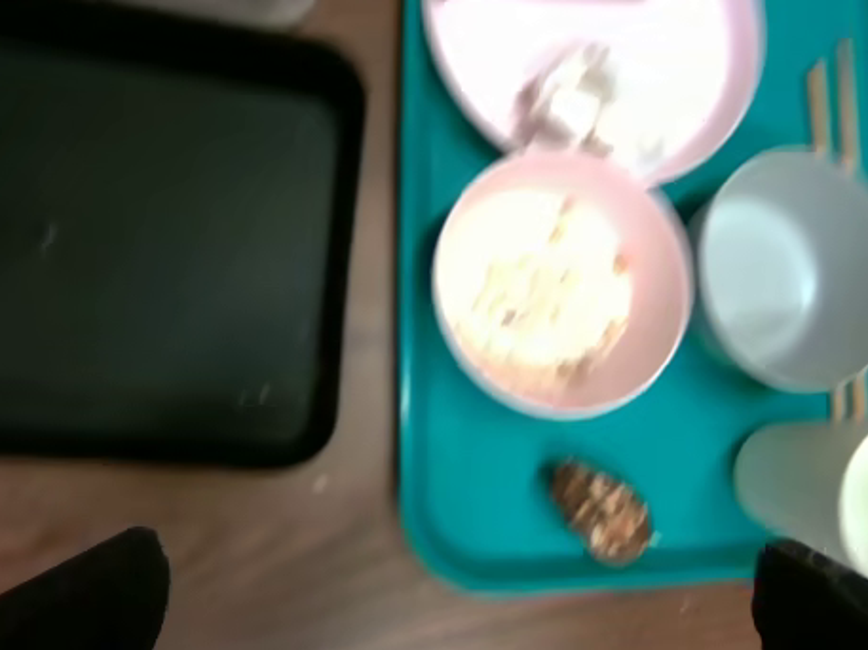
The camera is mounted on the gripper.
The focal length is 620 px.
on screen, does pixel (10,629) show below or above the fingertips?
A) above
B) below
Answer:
B)
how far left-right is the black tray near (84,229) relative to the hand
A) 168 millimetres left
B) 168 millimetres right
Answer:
A)
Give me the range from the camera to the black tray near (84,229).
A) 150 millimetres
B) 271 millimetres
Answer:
B)
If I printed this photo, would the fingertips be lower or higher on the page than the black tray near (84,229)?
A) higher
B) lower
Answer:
B)
